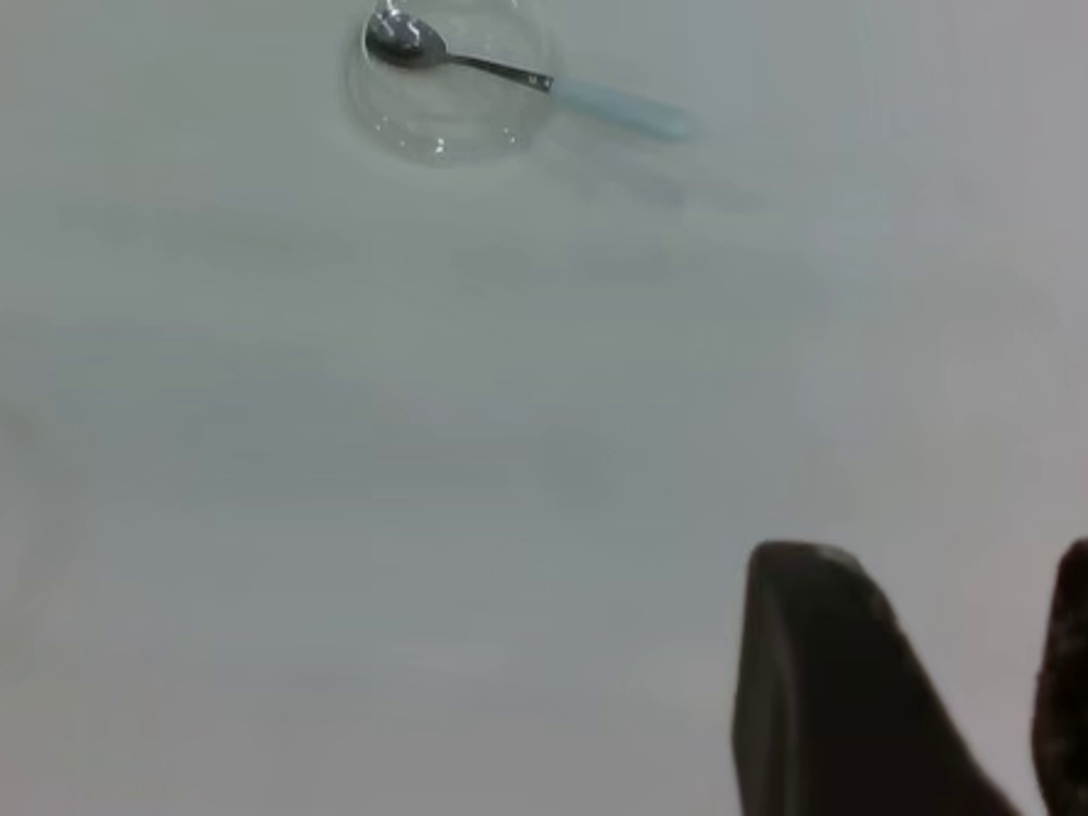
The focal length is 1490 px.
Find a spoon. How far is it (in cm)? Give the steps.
Pixel: (403, 42)
Edges: (368, 24), (676, 139)
Span in the image = √((676 − 368)² + (139 − 24)²) = 329 px
Physical span ≈ 13.1 cm
Depth = focal length × physical span / span in the image = 1490 × 13.1 / 329 = 59.3 cm
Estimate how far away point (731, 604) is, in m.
0.47
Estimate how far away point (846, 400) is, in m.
0.51
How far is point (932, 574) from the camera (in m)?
0.48
